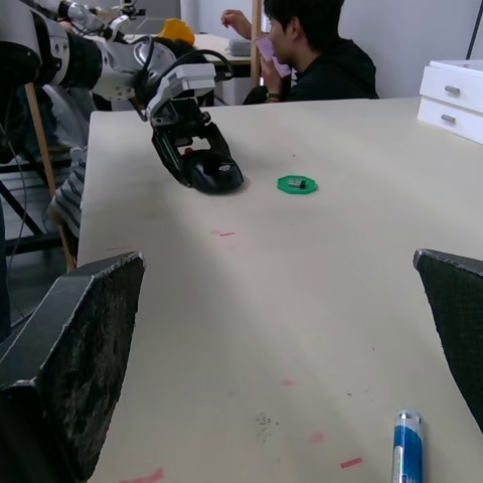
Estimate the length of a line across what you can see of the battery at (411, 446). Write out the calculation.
Actual size: about 1.5 cm
Opposite edges: (393, 446), (424, 446)
Apparent size = 424 - 393 = 31 px
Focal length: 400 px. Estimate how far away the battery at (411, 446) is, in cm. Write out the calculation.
Distance = focal length * actual size / apparent size = 400 * 1.5 / 31 = 19.4 cm
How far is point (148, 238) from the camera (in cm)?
36.4
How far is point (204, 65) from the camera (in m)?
0.416
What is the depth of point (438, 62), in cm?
70.6
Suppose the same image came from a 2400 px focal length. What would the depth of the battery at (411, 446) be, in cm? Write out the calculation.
Distance = focal length * actual size / apparent size = 2400 * 1.5 / 31 = 116.1 cm
